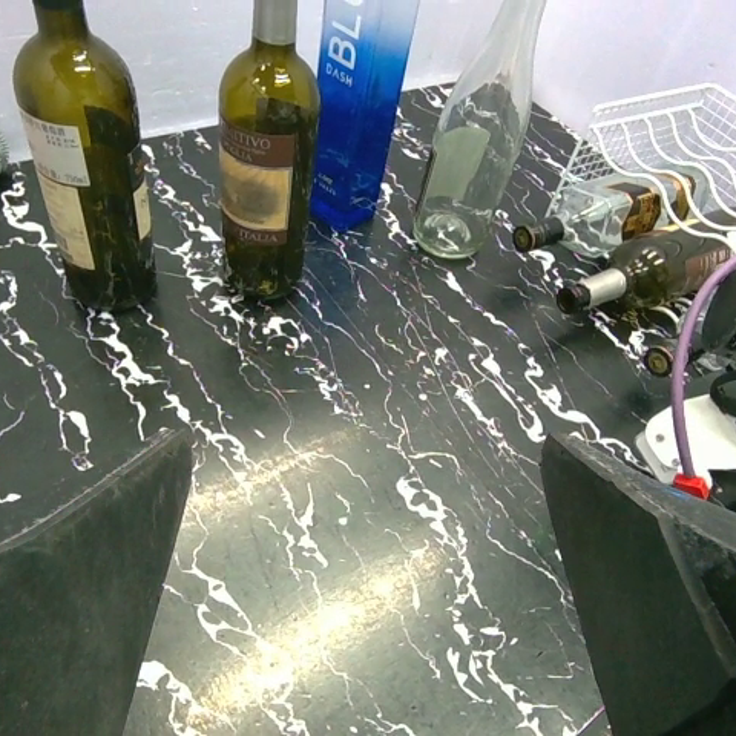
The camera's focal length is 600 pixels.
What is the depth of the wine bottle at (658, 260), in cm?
60.0
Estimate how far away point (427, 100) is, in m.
0.851
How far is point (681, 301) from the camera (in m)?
0.641
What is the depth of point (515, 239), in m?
0.611
